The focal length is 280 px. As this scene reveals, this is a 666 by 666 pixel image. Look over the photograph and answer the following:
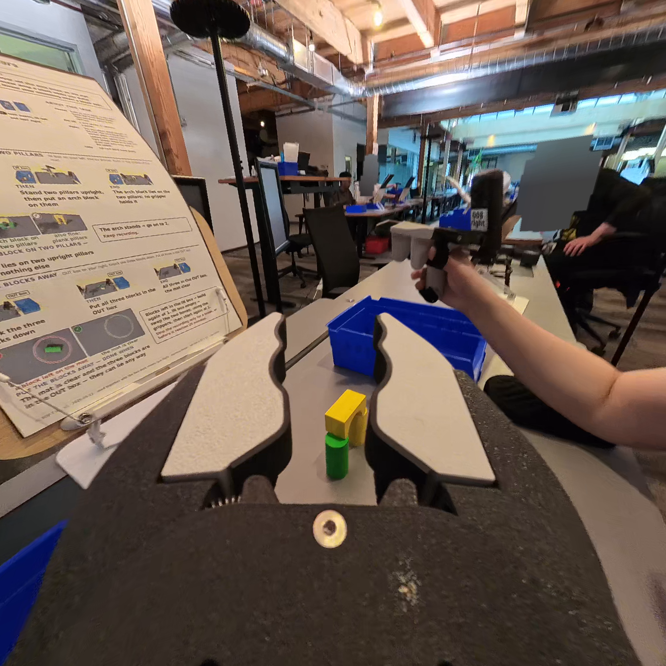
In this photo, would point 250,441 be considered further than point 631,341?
No

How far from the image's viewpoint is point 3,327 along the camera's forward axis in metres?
0.268

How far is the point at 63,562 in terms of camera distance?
0.048m

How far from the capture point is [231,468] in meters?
0.062

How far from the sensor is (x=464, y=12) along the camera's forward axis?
4179 mm

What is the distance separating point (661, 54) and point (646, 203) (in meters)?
4.556

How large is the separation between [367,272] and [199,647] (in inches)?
158.54

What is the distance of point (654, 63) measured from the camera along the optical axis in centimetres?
383.2

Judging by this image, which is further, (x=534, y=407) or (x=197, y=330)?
(x=534, y=407)

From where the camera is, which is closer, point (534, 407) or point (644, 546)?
point (644, 546)

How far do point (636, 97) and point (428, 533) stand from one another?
26.811 ft

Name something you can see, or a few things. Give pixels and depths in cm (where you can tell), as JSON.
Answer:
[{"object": "green cylinder pillar", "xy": [336, 455], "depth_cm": 35.9}, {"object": "yellow pillar", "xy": [360, 430]}, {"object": "blue plastic bin", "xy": [354, 346], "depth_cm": 56.3}, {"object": "yellow wooden arch block", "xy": [346, 410], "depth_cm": 36.7}, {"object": "grey tabletop", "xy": [317, 382], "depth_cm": 57.3}]

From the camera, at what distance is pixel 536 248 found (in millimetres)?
1574

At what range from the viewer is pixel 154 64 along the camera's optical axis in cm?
224.1

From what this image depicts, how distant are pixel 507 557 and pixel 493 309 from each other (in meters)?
0.449

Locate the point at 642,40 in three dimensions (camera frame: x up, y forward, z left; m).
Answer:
(3.805, 3.629, -4.025)

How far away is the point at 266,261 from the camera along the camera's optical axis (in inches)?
107.13

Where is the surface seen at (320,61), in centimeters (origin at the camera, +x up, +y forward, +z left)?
(426.7, 438.7, 19.3)
